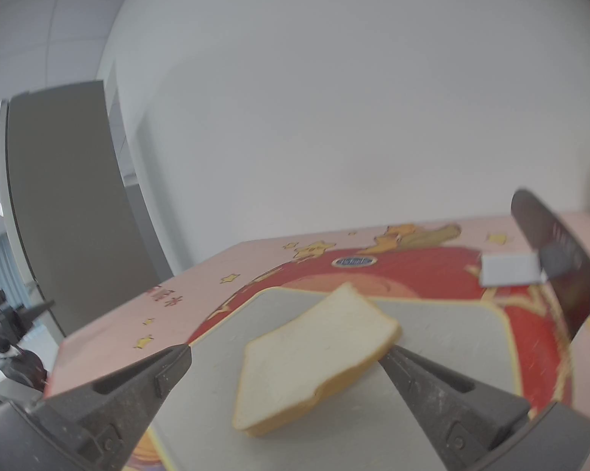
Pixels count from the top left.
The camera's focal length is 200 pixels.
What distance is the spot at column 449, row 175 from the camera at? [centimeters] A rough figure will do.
30 centimeters.

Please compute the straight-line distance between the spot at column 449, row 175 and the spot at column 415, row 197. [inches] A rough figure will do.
3 inches.

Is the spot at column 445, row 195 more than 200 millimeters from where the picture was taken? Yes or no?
Yes.

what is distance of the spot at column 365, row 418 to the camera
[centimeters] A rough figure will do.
7 centimeters.

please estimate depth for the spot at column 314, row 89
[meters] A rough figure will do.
0.37 meters.

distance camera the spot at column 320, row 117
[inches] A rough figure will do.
15 inches.

